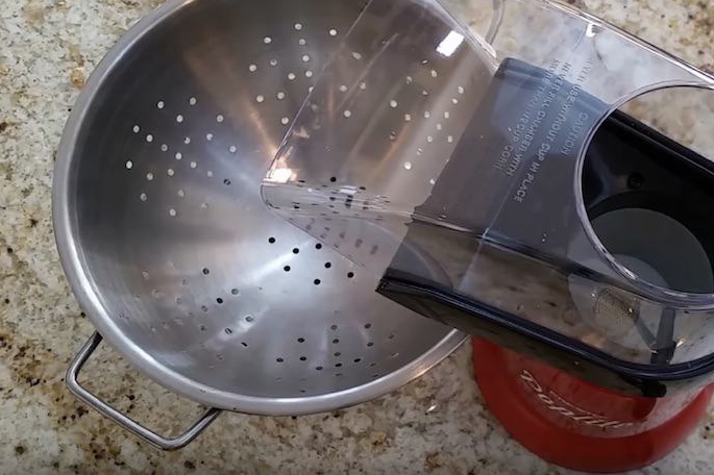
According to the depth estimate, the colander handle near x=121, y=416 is 65.9 cm from the camera.
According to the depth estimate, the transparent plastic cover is 60.3 cm from the camera.
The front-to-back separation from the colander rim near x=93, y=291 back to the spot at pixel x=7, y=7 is 17.8 cm.
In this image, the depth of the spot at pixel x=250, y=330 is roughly 71.8 cm.
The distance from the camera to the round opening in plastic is 60.5 cm.
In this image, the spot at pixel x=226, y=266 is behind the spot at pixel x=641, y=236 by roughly 13.1 cm.
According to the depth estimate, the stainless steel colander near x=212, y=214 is 75.1 cm from the camera.
